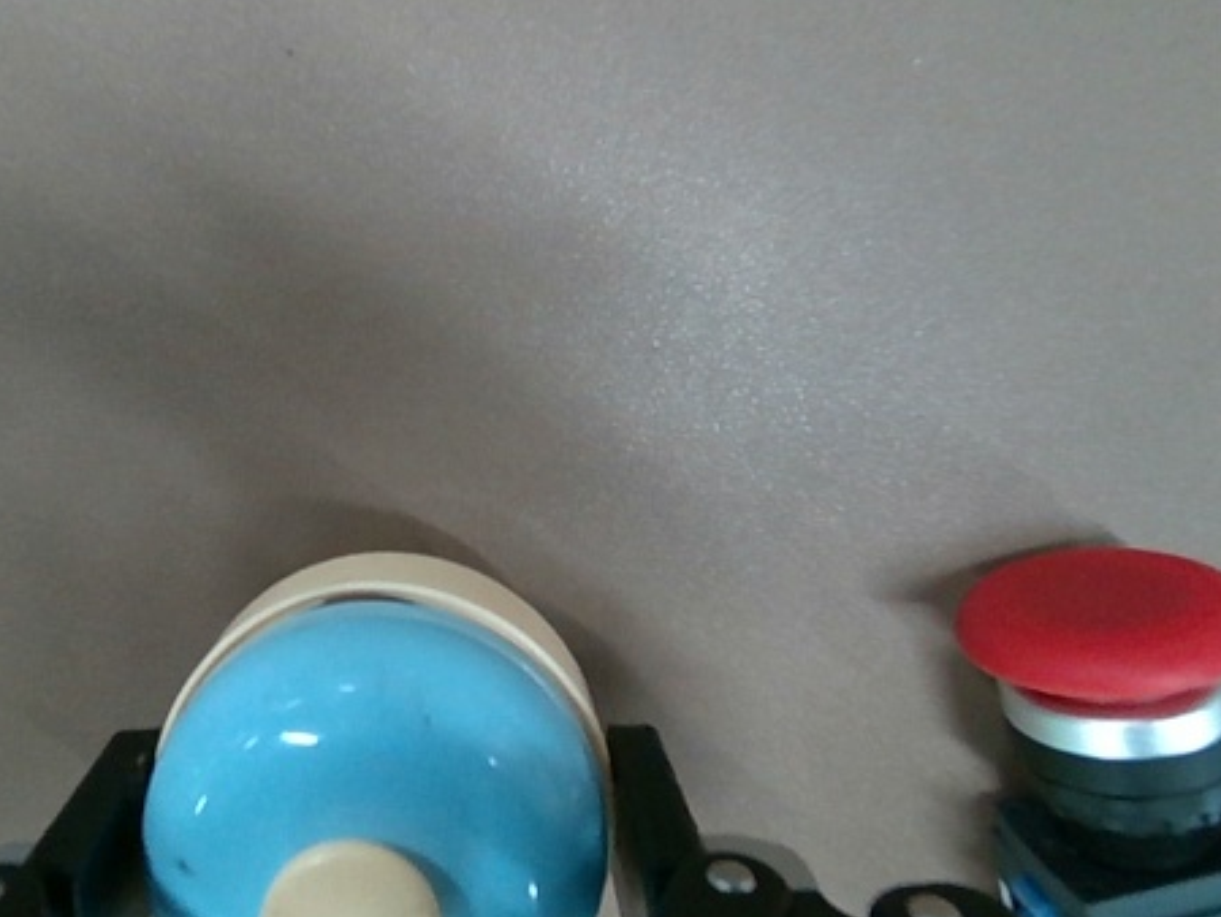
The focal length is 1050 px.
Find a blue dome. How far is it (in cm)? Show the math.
Pixel: (373, 720)
Edge pixels: (145, 816), (603, 816)
Apparent size = 603 - 145 = 458 px
True size ≈ 5.5 cm
Distance from the camera = focal length * true size / apparent size = 1050 * 5.5 / 458 = 12.6 cm
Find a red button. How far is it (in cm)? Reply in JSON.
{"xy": [1108, 625], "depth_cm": 13.7}
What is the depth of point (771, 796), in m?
0.17
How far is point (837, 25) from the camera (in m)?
0.15
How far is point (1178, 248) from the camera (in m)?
0.16
